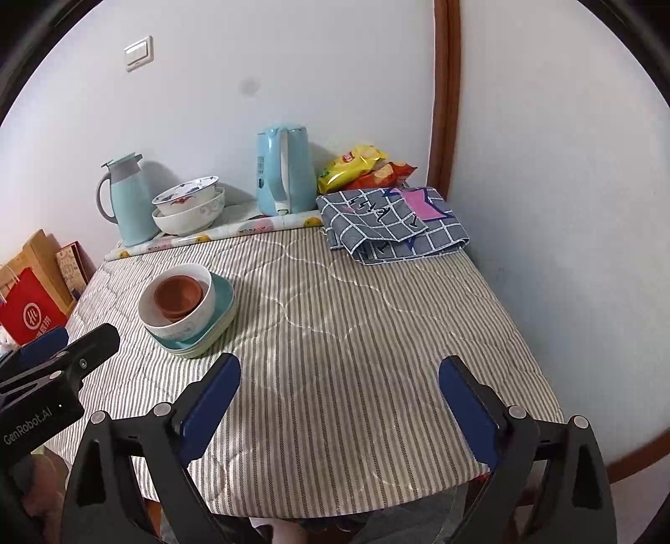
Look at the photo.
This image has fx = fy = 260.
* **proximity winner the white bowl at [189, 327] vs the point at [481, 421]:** the point at [481, 421]
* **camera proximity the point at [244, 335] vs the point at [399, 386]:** the point at [399, 386]
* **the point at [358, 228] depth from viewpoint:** 0.423 meters
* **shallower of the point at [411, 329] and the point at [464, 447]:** the point at [464, 447]
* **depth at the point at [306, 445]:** 0.233 meters
